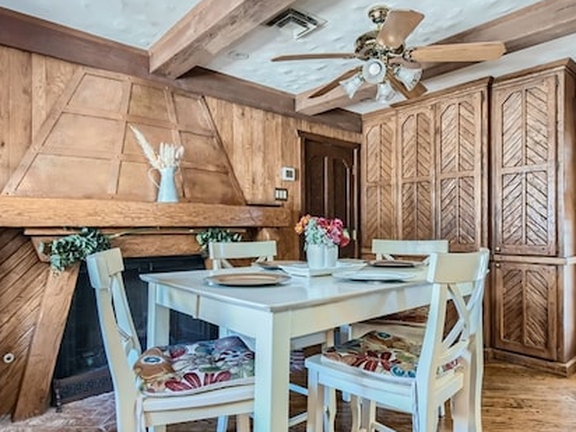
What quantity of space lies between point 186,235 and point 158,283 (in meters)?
1.18

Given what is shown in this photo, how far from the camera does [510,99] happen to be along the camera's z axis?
344cm

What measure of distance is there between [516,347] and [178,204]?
2.94 metres

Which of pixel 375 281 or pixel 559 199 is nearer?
pixel 375 281

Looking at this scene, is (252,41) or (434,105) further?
(434,105)

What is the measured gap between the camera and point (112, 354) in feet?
4.37

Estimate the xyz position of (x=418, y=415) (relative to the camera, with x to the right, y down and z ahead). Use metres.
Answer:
(0.45, 0.69, 1.37)

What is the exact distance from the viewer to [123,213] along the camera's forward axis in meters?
2.62

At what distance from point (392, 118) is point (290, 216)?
1654 millimetres

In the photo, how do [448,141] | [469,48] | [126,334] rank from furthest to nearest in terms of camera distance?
[448,141] → [469,48] → [126,334]

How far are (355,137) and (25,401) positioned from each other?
3.76 m

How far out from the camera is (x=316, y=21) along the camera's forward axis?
2507 mm

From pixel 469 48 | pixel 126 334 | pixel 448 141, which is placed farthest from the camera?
pixel 448 141

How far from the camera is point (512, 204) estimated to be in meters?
3.43

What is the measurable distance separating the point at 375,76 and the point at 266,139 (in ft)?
5.93

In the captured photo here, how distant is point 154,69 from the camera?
296cm

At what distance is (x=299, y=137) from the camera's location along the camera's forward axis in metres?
4.07

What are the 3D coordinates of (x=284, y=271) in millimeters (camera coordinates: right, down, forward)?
(-18, 285, 2045)

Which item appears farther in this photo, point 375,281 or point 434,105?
point 434,105

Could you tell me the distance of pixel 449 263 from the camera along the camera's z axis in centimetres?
135

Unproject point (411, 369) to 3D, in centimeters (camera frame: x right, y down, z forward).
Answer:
(46, 57, 149)

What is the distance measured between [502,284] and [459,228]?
0.60 m

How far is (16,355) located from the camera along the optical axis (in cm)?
242
